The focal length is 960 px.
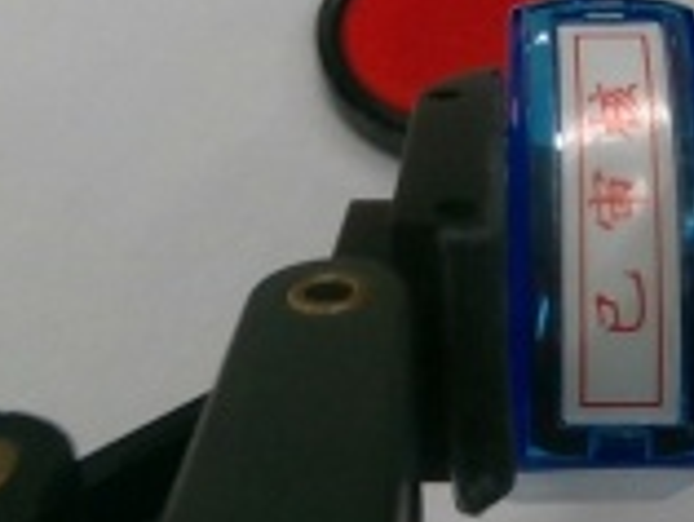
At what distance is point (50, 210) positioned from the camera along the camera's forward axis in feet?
0.786

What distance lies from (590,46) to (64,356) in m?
0.164

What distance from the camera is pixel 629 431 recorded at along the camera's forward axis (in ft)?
0.274

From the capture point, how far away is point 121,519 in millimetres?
74

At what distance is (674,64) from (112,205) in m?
0.176

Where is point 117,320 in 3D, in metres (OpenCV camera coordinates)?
(-0.049, 0.013, 0.225)

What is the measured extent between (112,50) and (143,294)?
70mm

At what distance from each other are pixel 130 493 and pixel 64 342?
155mm

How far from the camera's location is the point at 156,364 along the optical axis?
8.63 inches

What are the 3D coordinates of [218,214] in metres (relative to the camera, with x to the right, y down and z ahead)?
(-0.029, -0.011, 0.236)

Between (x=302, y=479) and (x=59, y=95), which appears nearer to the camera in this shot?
(x=302, y=479)

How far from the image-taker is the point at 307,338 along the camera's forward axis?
73mm

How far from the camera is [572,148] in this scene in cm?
8.2

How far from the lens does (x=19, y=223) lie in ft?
0.782

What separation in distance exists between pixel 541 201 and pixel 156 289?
0.514 ft

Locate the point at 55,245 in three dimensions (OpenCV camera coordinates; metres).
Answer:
(-0.064, -0.004, 0.235)

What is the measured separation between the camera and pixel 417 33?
24.3 centimetres

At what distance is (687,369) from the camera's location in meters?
0.082

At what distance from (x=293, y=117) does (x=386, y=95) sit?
0.026 m

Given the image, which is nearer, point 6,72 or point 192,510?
point 192,510
